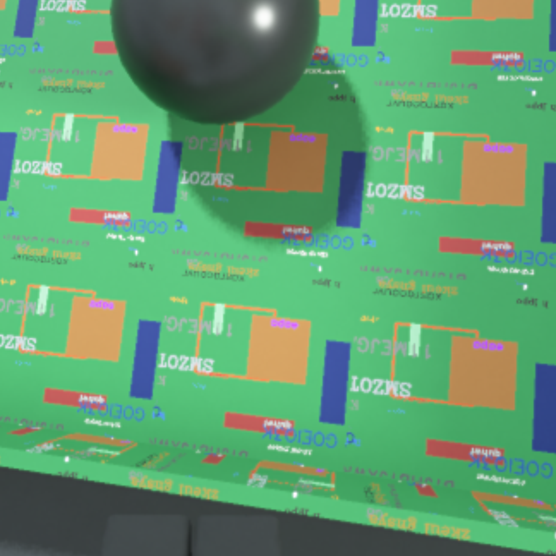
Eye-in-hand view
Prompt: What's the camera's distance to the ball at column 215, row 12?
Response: It's 5.8 inches away.

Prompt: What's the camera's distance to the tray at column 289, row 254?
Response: It's 7.7 inches away.

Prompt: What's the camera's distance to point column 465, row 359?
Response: It's 7.4 inches away.

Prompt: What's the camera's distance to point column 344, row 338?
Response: It's 7.5 inches away.

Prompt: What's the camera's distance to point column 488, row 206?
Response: It's 7.5 inches away.

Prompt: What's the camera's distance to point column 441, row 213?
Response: It's 7.6 inches away.

